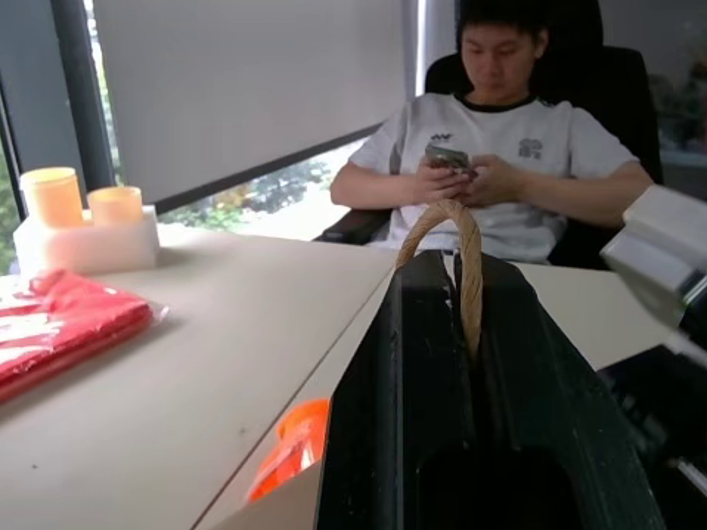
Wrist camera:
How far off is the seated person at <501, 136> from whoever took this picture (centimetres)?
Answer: Relative to the camera, the seated person at <501, 136> sits at a depth of 116.9 cm.
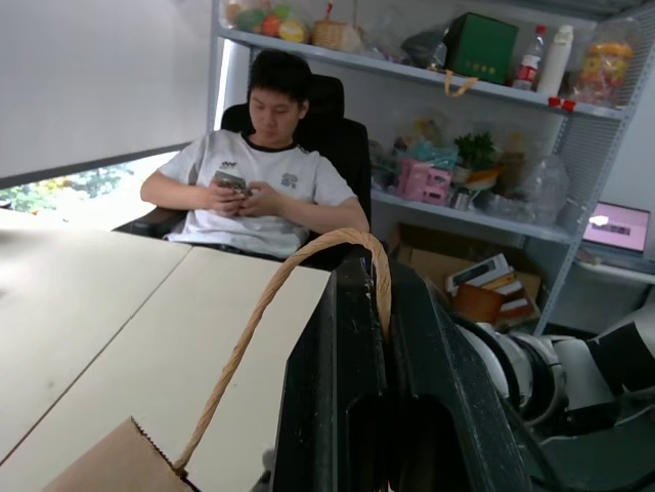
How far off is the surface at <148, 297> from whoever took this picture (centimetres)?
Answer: Relative to the camera, the surface at <148, 297> sits at a depth of 55.3 cm.
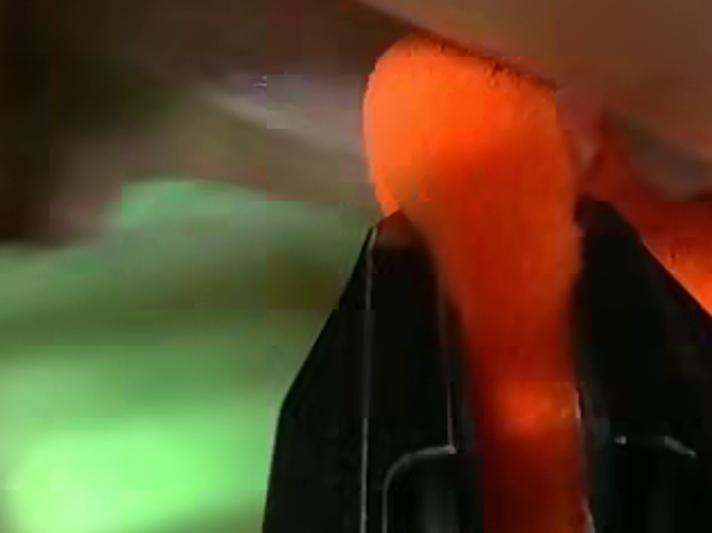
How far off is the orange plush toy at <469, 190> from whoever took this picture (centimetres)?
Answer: Relative to the camera, the orange plush toy at <469, 190> sits at a depth of 8.7 cm.
